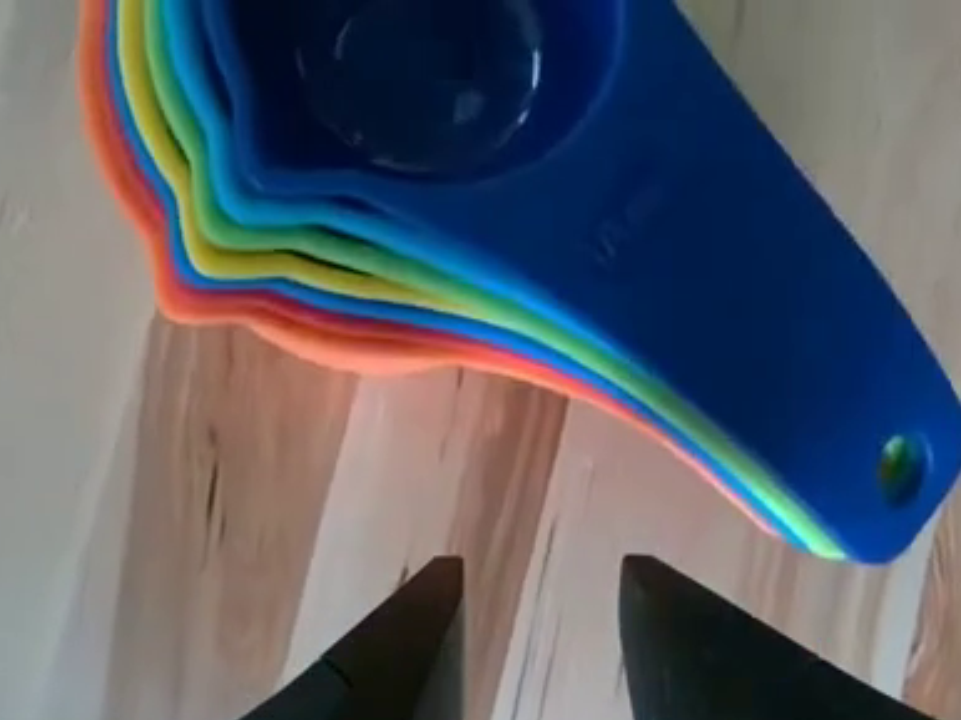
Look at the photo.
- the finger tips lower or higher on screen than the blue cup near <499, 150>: lower
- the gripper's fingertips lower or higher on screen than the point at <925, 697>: higher
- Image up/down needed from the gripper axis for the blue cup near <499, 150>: up
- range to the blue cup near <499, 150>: 10 centimetres
